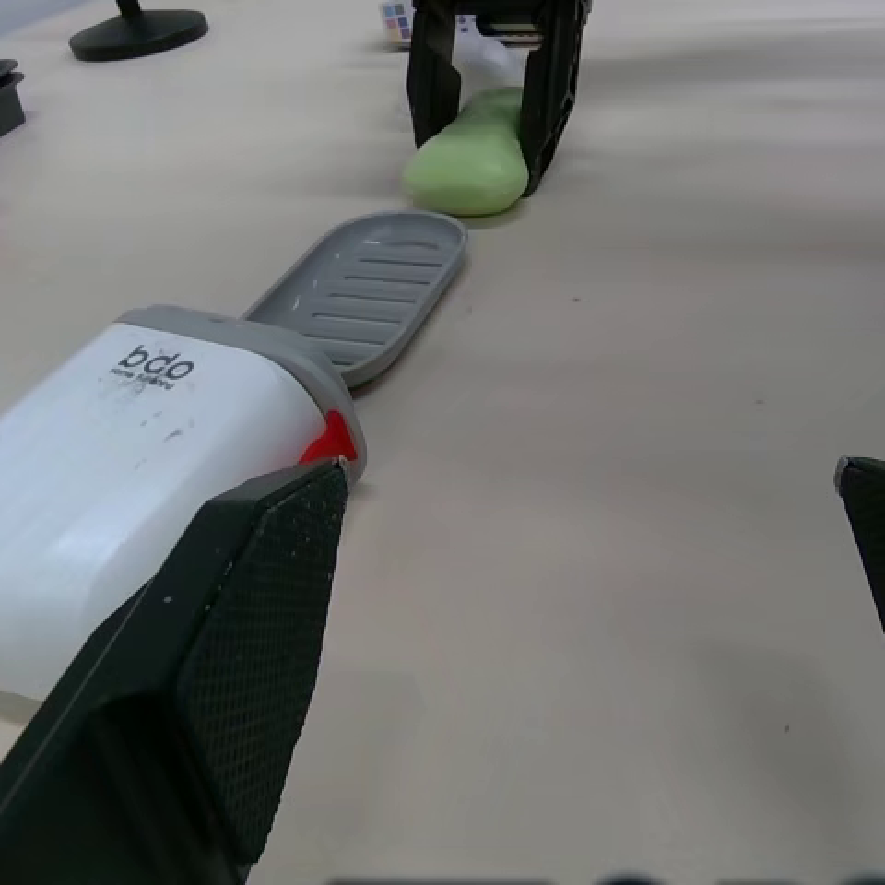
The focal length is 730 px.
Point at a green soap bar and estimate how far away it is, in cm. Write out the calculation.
Pixel: (467, 170)
Edges: (411, 158), (520, 149)
Size in the image = √((520 − 411)² + (158 − 149)²) = 109 px
Actual size ≈ 4.0 cm
Distance = focal length × actual size / size in the image = 730 × 4.0 / 109 = 26.8 cm
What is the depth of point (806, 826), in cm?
9.7
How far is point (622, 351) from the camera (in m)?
0.20
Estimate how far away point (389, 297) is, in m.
0.23
